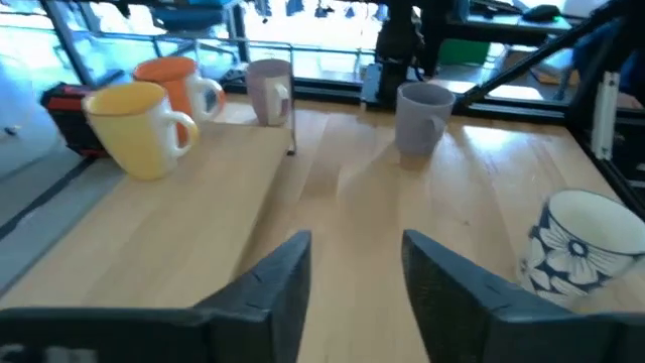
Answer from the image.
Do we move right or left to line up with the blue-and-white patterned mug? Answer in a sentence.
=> For alignment with the blue-and-white patterned mug, the direction of travel is right.
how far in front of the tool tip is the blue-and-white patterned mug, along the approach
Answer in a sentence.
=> In the gripper's forward direction, the gap from the tips to the blue-and-white patterned mug measures 155mm.
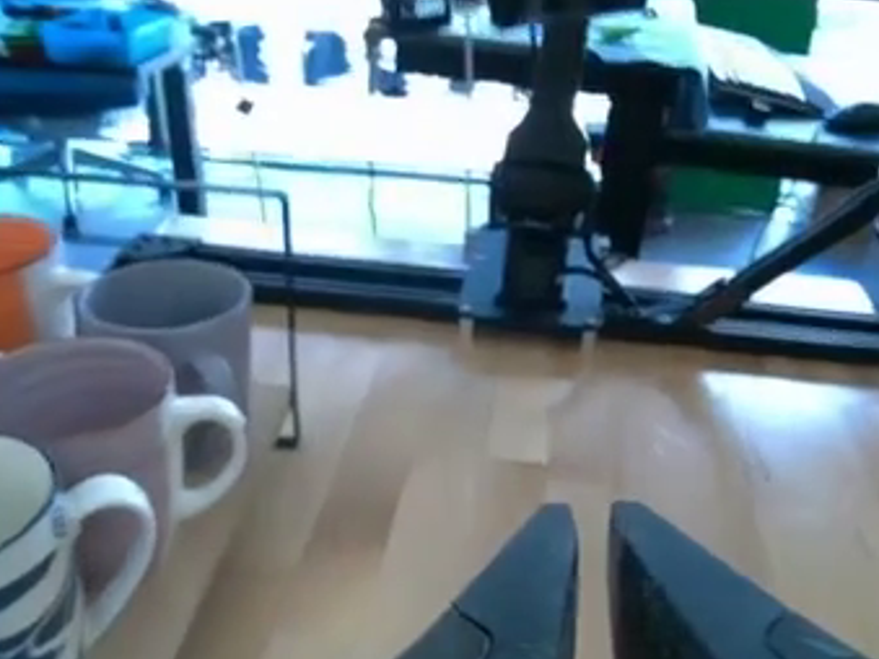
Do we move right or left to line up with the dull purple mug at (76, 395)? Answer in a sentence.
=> For alignment with the dull purple mug at (76, 395), the direction of travel is left.
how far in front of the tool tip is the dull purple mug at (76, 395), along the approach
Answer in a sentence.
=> In the gripper's forward direction, the gap from the tips to the dull purple mug at (76, 395) measures 279mm.
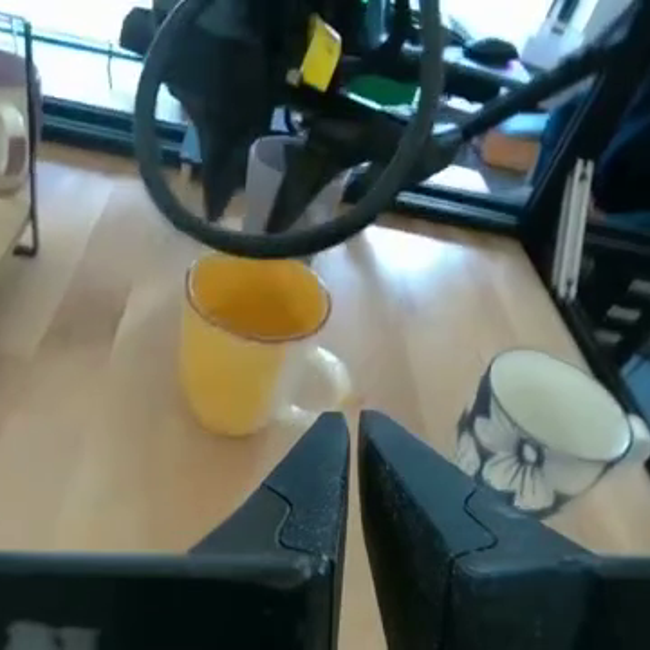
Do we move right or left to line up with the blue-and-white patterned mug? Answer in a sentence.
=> For alignment with the blue-and-white patterned mug, the direction of travel is right.
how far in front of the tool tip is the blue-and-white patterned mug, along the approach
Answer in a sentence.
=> In the gripper's forward direction, the gap from the tips to the blue-and-white patterned mug measures 186mm.
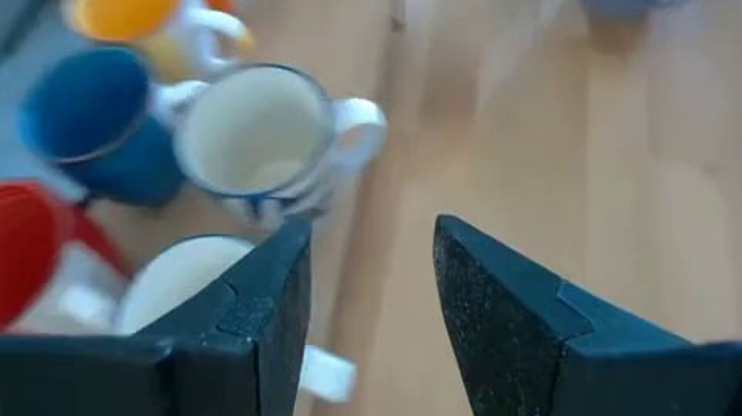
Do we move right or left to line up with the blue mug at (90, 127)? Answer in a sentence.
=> For alignment with the blue mug at (90, 127), the direction of travel is left.
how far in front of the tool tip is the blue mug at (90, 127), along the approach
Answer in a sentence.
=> In the gripper's forward direction, the gap from the tips to the blue mug at (90, 127) measures 229mm.
